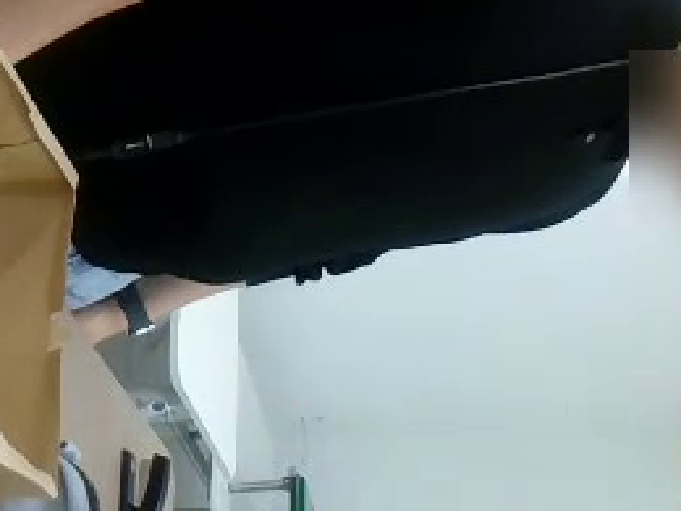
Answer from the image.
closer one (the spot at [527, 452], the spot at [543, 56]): The spot at [543, 56]
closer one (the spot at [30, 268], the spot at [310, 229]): The spot at [30, 268]
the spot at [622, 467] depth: 3.70 m
